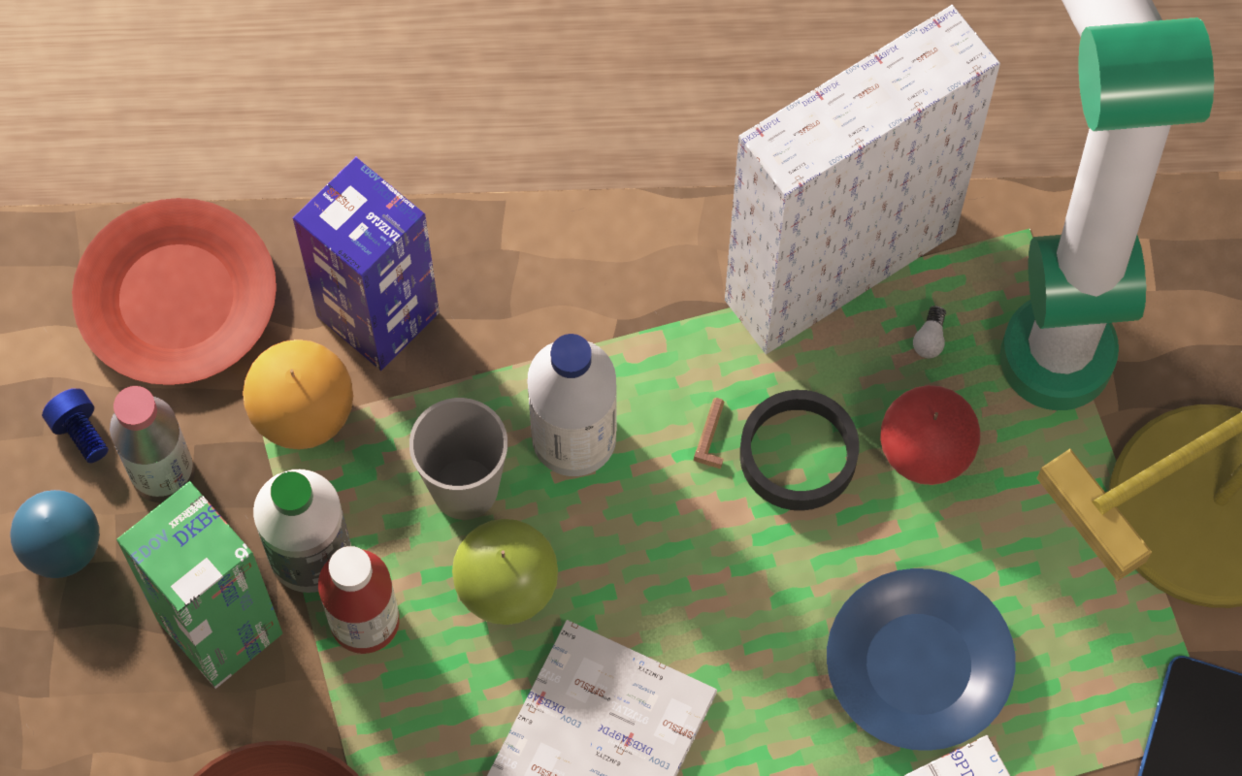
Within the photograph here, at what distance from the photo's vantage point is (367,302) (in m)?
2.142

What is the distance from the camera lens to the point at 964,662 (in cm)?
217.7

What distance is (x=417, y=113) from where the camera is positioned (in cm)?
307.9

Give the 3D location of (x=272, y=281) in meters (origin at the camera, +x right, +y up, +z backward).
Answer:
(-0.277, 0.084, -2.280)

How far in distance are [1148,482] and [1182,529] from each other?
257 mm

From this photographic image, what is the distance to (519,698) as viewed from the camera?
2.170 metres

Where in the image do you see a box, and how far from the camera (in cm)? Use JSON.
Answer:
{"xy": [201, 584], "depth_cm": 199.9}

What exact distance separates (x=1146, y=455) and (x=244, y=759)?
72.7 cm

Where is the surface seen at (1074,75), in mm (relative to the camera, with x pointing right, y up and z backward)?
(488, 337, -3097)

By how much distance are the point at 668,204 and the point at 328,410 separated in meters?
0.337

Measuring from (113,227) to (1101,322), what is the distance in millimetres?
785

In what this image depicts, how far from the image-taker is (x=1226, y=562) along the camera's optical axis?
86.30 inches

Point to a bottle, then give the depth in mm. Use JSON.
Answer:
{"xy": [572, 405], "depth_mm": 2116}

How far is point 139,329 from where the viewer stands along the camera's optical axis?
227.8 centimetres

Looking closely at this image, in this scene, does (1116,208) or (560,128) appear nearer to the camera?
(1116,208)

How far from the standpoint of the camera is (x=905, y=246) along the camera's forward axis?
7.419 feet

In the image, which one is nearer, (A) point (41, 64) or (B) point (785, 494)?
(B) point (785, 494)

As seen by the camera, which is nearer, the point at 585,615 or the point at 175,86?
the point at 585,615

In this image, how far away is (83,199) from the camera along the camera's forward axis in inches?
119.72
